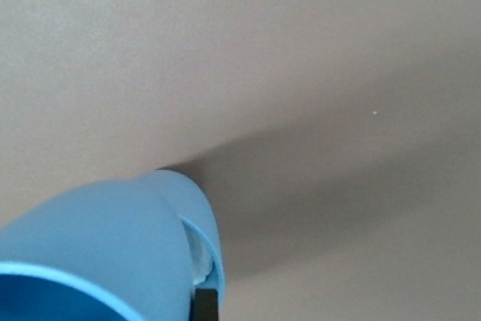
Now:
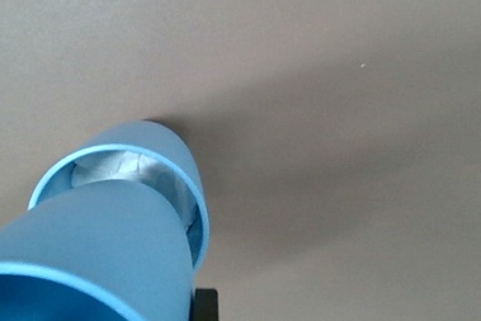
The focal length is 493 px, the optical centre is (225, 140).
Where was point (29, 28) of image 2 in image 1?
[56, 84]
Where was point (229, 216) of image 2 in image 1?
[247, 259]
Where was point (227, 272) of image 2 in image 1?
[247, 313]
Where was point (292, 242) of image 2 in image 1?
[310, 285]
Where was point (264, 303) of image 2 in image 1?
out of view
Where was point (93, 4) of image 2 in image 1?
[116, 60]
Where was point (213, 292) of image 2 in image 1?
on the gripper
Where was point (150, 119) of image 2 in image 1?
[170, 168]
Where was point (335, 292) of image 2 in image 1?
out of view
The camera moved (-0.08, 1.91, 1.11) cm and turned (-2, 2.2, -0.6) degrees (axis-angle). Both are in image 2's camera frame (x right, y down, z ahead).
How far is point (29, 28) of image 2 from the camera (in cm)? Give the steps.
Match in image 1: (56, 84)
Lens distortion: small
Corrected for the turn = (56, 84) rotated by (2, -2.2, 0.6) degrees = (34, 64)
Parallax in y = 64 - 28 = 36 px
Pixels from centre = 64 - 140 = -76 px
Depth = (focal length × move down - pixels from centre × move ahead) / parallax = (493 × 1.91 - (-76) × 1.11) / 36 = (941.63 - (-84.36)) / 36 = 1025.99 / 36 = 28.5 cm
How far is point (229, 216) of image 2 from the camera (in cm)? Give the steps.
Match in image 1: (247, 259)
Lens distortion: small
Corrected for the turn = (247, 259) rotated by (2, -2.2, 0.6) degrees = (227, 241)
Parallax in y = 241 - 216 = 25 px
Pixels from centre = 241 - 140 = 101 px
Depth = (focal length × move down - pixels from centre × move ahead) / parallax = (493 × 1.91 - 101 × 1.11) / 25 = (941.63 - 112.11) / 25 = 829.52 / 25 = 33.2 cm
